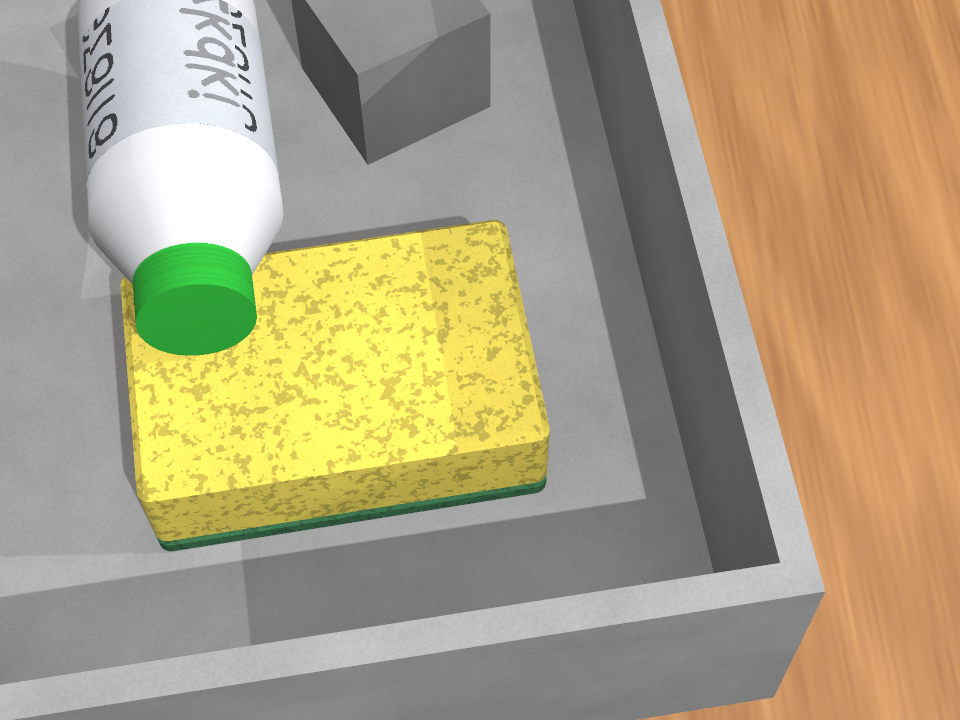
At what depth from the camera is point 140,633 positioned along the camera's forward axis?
0.429 meters

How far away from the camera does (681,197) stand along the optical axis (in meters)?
0.408

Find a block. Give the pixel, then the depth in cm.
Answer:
(395, 66), 46.9 cm

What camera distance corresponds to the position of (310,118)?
1.669 ft

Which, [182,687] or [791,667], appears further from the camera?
[791,667]

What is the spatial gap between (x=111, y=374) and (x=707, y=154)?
19.0 centimetres

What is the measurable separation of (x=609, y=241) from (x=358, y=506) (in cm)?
11.4

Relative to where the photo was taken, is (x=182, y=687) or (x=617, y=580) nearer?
(x=182, y=687)

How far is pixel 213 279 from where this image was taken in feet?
1.323

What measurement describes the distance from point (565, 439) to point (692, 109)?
0.123 meters

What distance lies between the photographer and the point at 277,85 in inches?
20.28

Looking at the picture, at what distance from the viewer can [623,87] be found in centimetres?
46.4

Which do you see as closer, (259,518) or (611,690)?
(611,690)

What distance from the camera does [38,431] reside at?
1.500 ft

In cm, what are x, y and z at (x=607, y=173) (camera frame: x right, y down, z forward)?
(3.8, -5.6, 49.8)

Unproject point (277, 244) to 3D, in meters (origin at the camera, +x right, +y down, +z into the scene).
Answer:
(-0.060, -0.034, 0.487)

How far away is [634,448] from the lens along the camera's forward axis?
1.488 ft

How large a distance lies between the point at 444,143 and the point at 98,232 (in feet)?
0.404
